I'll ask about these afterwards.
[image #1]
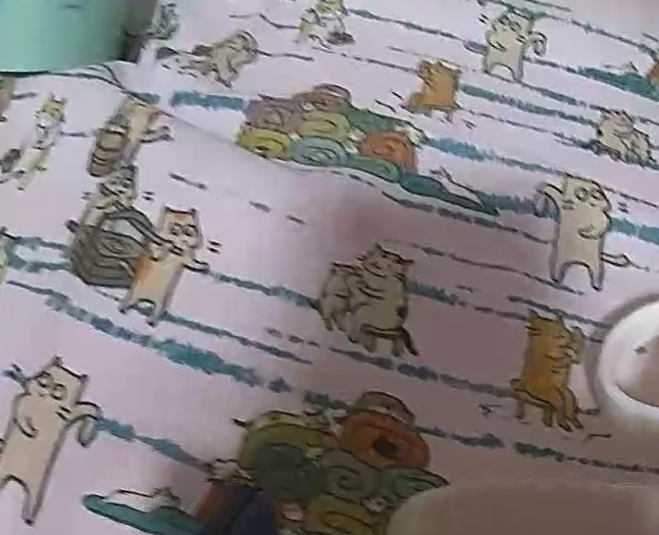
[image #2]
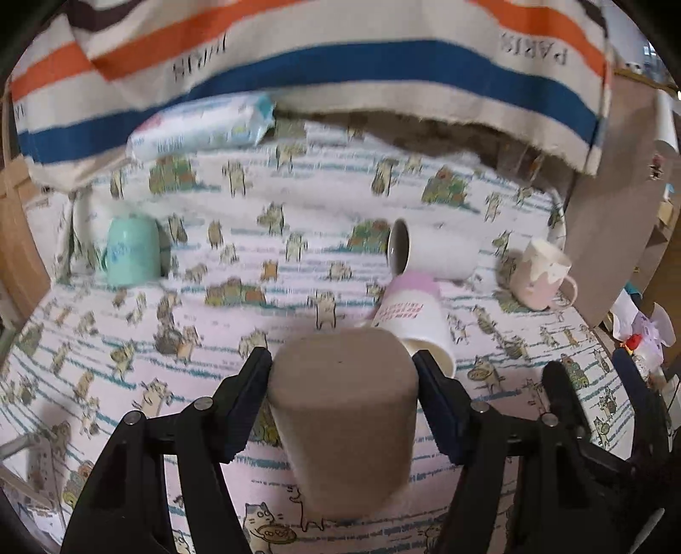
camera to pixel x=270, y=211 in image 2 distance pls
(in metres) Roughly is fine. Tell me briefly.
About 0.35 m from the camera.
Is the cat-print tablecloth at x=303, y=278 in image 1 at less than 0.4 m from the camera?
yes
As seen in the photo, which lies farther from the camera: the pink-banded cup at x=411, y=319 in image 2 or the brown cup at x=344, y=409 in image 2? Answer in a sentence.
The pink-banded cup lies farther out.
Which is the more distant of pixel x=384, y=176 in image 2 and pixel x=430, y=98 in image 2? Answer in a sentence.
Pixel x=384, y=176 in image 2 sits farther back.
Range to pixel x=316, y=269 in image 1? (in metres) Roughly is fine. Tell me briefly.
About 0.21 m.
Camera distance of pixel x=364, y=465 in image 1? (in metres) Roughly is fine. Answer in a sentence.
That's 0.17 m.
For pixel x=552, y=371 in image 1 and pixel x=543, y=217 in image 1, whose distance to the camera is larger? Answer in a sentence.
Pixel x=543, y=217 in image 1 sits farther back.
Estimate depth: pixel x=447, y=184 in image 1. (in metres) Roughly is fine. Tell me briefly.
0.24 m, roughly.
